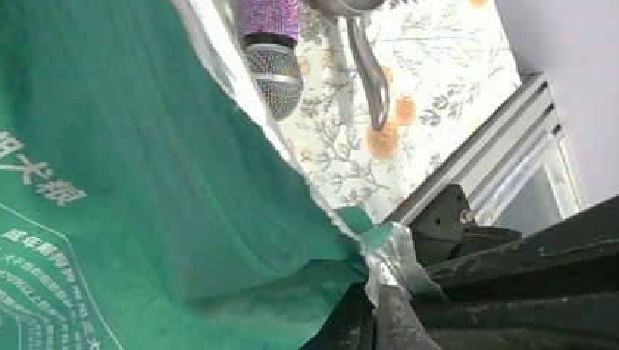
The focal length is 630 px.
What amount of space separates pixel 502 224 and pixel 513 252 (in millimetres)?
580

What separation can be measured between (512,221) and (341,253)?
2.038ft

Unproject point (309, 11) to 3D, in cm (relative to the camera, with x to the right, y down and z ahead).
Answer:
(0.2, -13.4, 53.4)

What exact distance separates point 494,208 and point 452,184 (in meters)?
0.083

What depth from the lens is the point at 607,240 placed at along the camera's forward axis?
135 mm

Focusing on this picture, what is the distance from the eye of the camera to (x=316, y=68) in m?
0.540

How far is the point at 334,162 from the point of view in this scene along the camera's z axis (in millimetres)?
551

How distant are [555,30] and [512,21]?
2.08 inches

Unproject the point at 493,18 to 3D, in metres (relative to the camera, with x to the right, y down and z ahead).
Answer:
(0.204, -0.173, 0.691)

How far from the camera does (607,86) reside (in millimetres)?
698

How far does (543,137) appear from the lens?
2.452 ft

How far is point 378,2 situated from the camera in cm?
53.1

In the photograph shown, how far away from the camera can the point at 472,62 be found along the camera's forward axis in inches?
26.35

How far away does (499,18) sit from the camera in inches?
29.34

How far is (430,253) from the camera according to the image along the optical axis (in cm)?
47.6

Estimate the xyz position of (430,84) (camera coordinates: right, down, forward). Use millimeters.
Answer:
(121, -89, 627)
